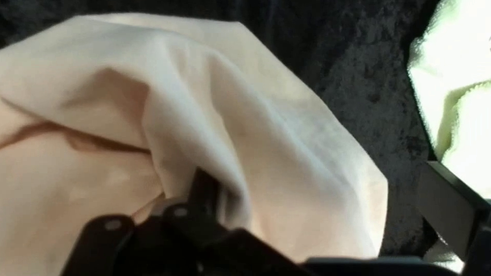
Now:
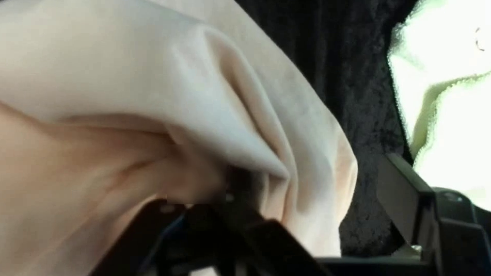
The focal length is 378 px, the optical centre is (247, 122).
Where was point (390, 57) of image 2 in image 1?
[410, 69]
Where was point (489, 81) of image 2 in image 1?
out of view
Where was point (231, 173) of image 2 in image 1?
moved
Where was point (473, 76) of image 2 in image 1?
[490, 80]
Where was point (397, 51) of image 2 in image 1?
[417, 64]
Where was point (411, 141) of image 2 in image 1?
[435, 144]
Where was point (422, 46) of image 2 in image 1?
[439, 58]
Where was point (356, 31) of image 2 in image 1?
[377, 50]
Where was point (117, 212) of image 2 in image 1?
hidden
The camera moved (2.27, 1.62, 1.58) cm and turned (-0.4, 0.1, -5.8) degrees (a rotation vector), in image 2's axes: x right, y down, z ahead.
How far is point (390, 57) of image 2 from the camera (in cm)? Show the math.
Match in image 1: (410, 69)
Lens distortion: small
With the camera's turn undone = (410, 69) rotated by (0.4, -0.1, 5.8) degrees = (414, 83)
Disparity in y = 83 - 57 = 26 px
Pixels from centre = 83 - 122 = -39 px
Depth = (focal length * move down - pixels from centre * move ahead) / disparity = (378 * 1.62 - (-39) * 1.58) / 26 = (612.36 - (-61.62)) / 26 = 673.98 / 26 = 25.9 cm
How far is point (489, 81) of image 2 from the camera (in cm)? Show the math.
Match in image 1: out of view, so can't triangulate
Depth ≈ 24.6 cm
